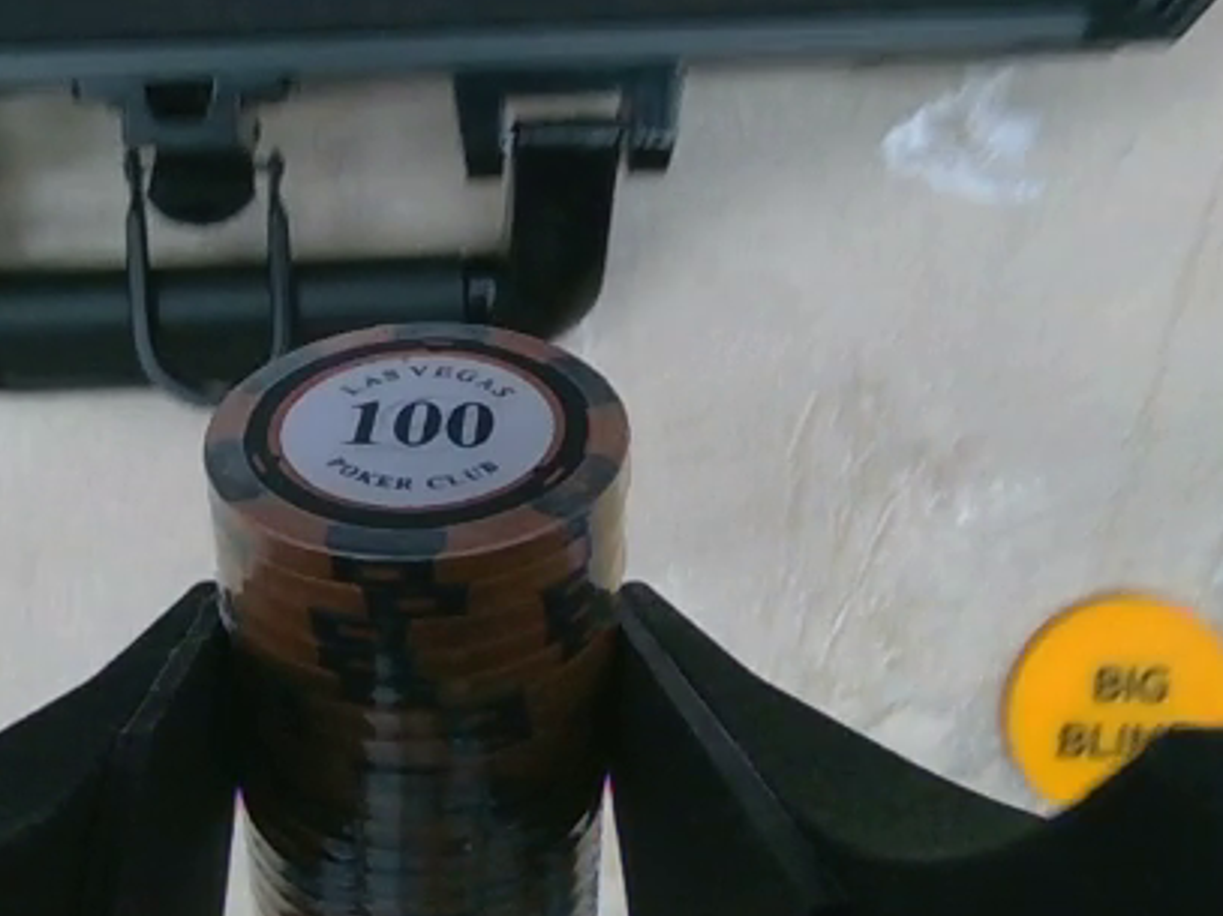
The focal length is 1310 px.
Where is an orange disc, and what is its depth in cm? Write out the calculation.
Position in the image: (1119, 683)
Opposite edges: (1001, 738), (1217, 633)
Apparent size = √((1217 - 1001)² + (738 - 633)²) = 240 px
True size ≈ 4.9 cm
Distance from the camera = focal length · true size / apparent size = 1310 · 4.9 / 240 = 26.7 cm
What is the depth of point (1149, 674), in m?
0.27
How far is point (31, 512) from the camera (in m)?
0.26
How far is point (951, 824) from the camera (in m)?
0.07
